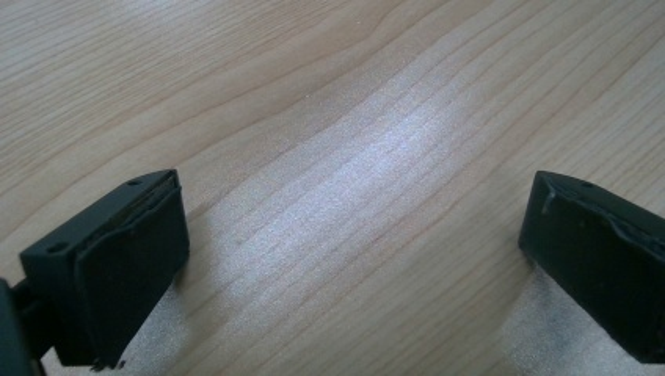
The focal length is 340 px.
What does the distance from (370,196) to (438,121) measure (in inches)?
1.46

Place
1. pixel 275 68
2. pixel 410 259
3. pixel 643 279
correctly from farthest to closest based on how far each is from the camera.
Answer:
1. pixel 275 68
2. pixel 410 259
3. pixel 643 279

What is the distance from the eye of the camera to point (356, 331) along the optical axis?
9.5 cm

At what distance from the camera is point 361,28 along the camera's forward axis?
0.430ft

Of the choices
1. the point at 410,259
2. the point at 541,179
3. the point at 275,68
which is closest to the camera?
the point at 541,179

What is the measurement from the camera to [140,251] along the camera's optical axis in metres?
0.068

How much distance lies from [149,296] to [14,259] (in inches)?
2.36

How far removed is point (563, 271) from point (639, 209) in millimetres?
19

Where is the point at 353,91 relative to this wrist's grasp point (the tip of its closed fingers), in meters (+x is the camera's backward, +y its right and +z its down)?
(-0.010, -0.002, -0.036)

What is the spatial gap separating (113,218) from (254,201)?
47mm

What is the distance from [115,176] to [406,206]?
9.3 cm

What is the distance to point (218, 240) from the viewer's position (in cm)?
10.2

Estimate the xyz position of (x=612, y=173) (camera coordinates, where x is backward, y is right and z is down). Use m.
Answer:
(-0.114, 0.094, -0.005)

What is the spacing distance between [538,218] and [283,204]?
0.229ft

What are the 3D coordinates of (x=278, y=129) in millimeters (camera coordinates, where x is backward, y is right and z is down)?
(-115, -18, -20)

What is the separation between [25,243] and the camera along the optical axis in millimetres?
100

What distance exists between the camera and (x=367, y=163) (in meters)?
0.112

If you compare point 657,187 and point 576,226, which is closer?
point 576,226

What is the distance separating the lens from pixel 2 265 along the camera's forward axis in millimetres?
98

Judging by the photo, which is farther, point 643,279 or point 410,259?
point 410,259

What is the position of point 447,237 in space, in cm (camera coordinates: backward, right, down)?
(-10.4, 3.5, 1.5)

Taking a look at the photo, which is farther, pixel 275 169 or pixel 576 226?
pixel 275 169

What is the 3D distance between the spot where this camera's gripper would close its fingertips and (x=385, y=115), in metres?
0.029

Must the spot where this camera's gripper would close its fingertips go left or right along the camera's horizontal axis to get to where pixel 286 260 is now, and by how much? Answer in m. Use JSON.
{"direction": "left", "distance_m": 0.024}

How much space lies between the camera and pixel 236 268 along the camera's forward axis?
99 mm

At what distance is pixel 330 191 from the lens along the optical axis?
0.108 m

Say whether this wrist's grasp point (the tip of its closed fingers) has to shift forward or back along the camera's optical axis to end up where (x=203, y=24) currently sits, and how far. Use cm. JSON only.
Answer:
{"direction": "forward", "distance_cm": 1.8}
